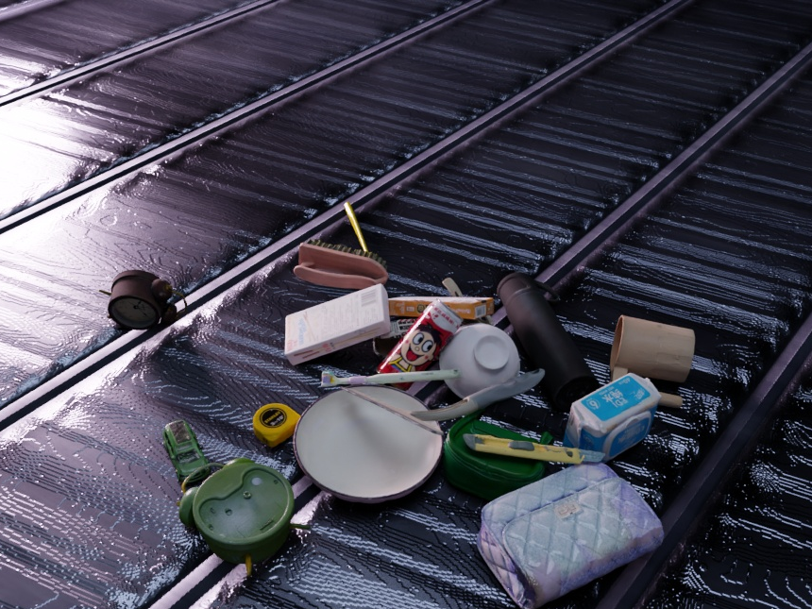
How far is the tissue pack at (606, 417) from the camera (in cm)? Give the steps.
Opposite edges: (563, 445), (658, 391)
Real size ≈ 14.3 cm
Size in pixels = √((658 − 563)² + (445 − 391)²) = 109 px
Focal length ≈ 870 px
Distance from the camera = focal length × real size / size in pixels = 870 × 14.3 / 109 = 114.1 cm
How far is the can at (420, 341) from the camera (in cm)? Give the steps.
Opposite edges: (441, 301), (379, 373)
Real size ≈ 13.2 cm
Size in pixels = √((441 − 379)² + (373 − 301)²) = 95 px
Distance from the camera = focal length × real size / size in pixels = 870 × 13.2 / 95 = 120.9 cm
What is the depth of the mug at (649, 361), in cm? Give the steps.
Opposite edges: (610, 353), (690, 369)
Real size ≈ 11.7 cm
Size in pixels = √((690 − 610)² + (369 − 353)²) = 82 px
Distance from the camera = focal length × real size / size in pixels = 870 × 11.7 / 82 = 124.1 cm
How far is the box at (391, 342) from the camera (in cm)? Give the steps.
Opposite edges: (374, 354), (486, 317)
Real size ≈ 17.2 cm
Size in pixels = √((486 − 374)² + (354 − 317)²) = 118 px
Distance from the camera = focal length × real size / size in pixels = 870 × 17.2 / 118 = 126.8 cm
